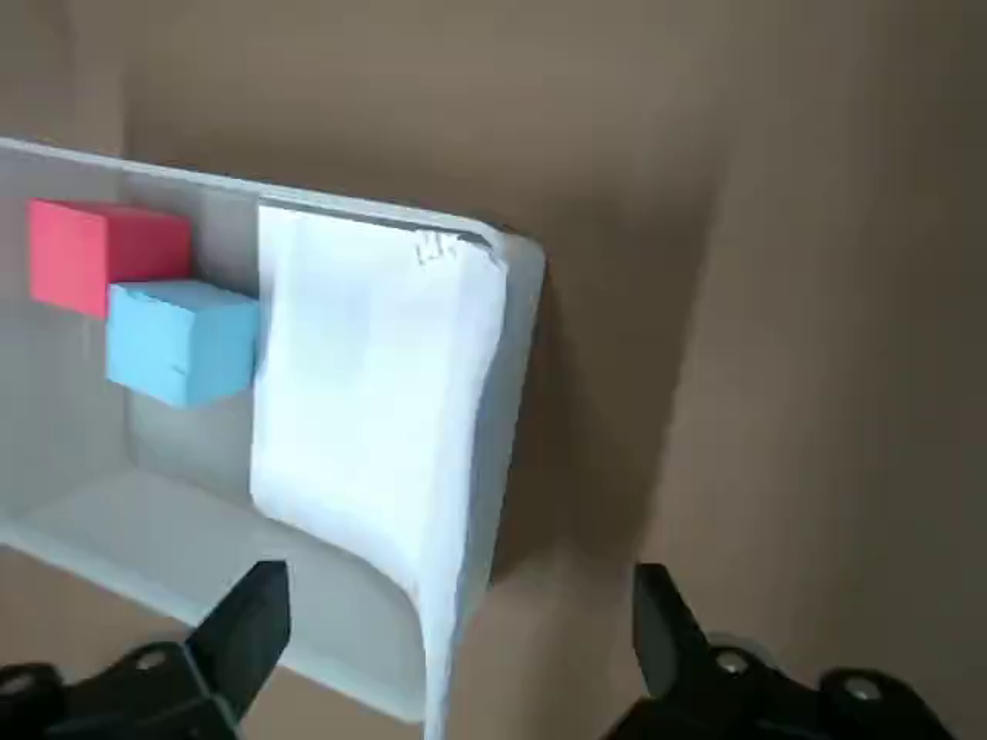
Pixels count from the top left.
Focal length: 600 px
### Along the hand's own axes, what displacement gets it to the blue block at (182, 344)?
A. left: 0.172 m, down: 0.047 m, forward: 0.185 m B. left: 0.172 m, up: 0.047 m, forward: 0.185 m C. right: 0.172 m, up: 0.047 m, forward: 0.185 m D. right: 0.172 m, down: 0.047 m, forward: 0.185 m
B

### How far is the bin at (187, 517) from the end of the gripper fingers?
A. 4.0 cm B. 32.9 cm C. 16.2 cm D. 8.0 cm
B

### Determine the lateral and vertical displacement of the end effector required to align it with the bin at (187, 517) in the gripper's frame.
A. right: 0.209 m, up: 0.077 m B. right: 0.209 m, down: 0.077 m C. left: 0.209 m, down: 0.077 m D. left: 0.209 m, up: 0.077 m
C

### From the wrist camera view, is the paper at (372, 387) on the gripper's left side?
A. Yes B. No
A

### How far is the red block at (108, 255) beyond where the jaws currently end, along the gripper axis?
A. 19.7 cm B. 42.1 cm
A

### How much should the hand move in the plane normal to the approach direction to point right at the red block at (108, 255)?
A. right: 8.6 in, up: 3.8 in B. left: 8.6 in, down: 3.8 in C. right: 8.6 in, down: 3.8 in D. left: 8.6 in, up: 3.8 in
D

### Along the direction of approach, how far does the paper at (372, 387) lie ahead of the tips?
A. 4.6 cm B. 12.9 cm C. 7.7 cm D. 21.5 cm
D

